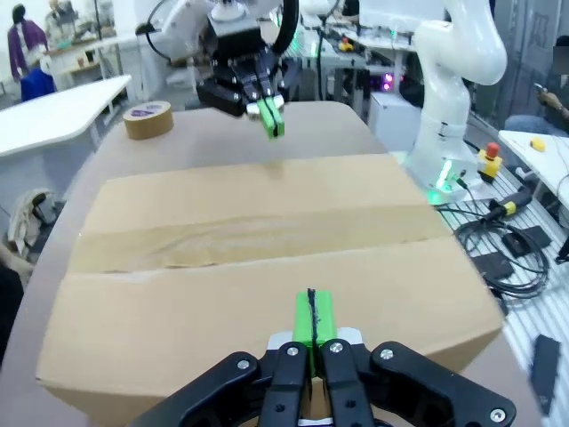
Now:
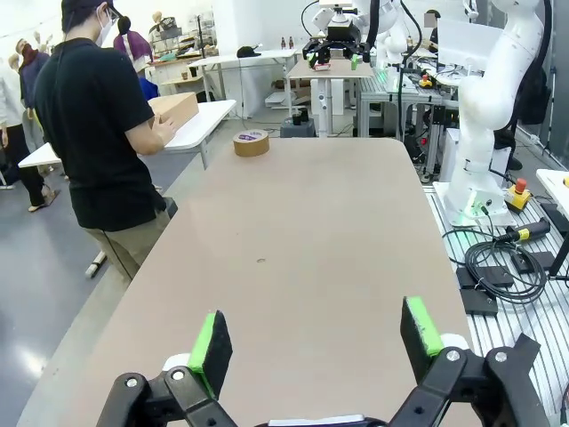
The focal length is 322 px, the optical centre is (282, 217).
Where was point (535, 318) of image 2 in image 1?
[546, 312]
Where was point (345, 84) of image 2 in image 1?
hidden
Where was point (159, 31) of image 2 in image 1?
[55, 18]
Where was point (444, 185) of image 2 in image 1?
[398, 155]
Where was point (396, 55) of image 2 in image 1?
[313, 18]
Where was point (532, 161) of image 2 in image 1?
hidden
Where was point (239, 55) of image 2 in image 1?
[138, 32]
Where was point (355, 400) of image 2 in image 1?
out of view
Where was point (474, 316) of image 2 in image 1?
hidden
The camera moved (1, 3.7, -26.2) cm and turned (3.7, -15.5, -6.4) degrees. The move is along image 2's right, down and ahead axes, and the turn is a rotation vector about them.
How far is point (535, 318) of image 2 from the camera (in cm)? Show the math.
In image 1: (546, 312)
Lens distortion: too large to triangulate
Estimated depth ≈ 54.9 cm
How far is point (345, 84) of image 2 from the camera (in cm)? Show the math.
In image 1: hidden, so can't triangulate
Estimated depth ≈ 393.6 cm
